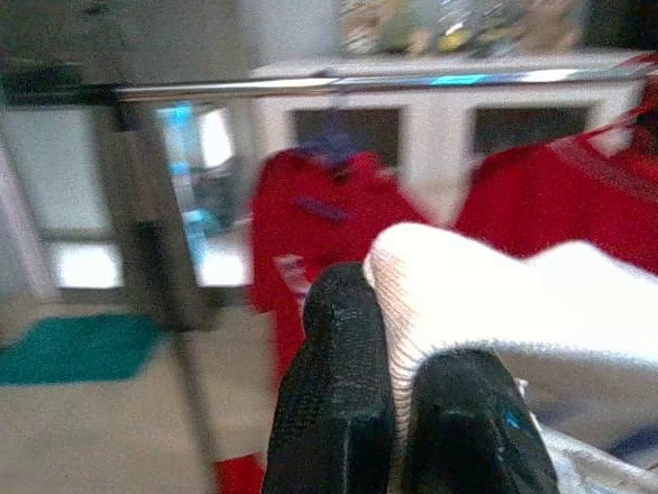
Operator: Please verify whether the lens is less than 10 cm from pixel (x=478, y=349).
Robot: yes
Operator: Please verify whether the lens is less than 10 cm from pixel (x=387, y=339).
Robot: yes
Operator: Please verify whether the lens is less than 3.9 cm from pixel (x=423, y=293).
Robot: no
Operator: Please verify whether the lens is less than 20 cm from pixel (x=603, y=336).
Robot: yes
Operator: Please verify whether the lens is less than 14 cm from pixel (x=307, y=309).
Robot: yes
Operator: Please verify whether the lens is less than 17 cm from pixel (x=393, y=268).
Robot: yes
